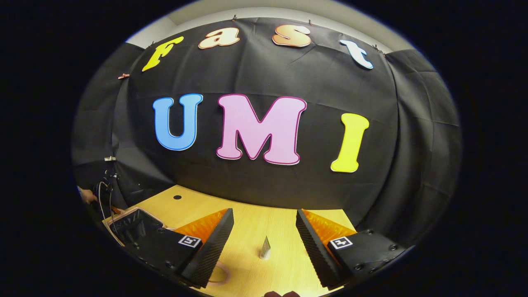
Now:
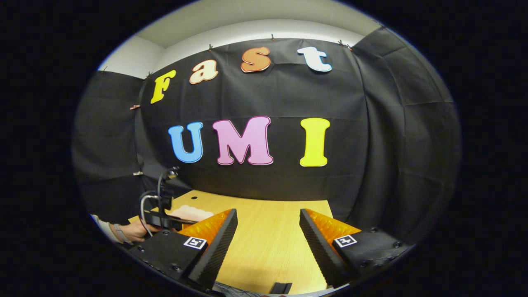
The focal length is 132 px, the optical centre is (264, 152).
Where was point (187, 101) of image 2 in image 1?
[188, 67]
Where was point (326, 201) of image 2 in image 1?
[341, 210]
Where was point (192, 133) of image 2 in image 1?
[185, 109]
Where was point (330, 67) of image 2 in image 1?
[371, 66]
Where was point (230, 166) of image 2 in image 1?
[236, 161]
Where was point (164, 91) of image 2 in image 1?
[162, 57]
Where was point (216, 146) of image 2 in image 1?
[218, 130]
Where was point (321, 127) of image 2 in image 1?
[361, 126]
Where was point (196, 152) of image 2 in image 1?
[187, 136]
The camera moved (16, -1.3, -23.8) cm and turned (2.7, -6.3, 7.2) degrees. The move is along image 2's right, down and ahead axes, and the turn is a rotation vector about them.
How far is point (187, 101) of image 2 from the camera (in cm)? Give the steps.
Match in image 1: (188, 67)
Lens distortion: too large to triangulate
Depth by eye ~ 75.8 cm
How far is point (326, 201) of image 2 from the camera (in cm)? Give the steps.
Match in image 1: (341, 210)
Lens distortion: too large to triangulate
Depth by eye ~ 76.9 cm
